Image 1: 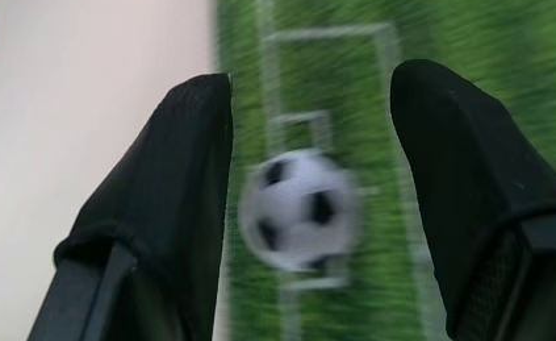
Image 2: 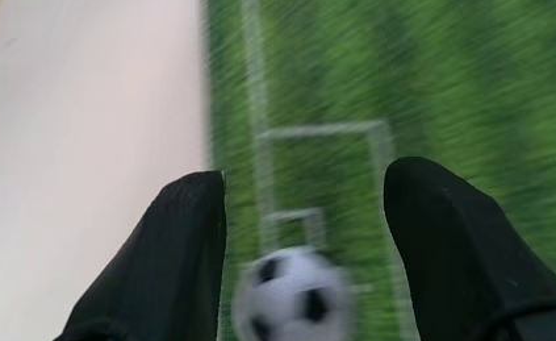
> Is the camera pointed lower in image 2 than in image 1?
no
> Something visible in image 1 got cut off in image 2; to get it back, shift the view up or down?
down
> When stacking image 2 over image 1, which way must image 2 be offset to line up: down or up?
up
